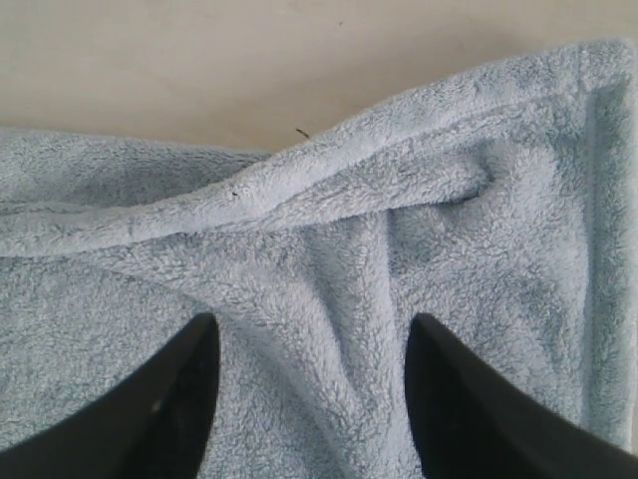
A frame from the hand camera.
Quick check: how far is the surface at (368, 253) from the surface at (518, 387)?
8.5 cm
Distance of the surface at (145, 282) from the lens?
23.5 cm
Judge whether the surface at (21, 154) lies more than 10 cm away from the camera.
Yes
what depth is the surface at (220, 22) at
24.8 cm
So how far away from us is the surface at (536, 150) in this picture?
22.4 cm
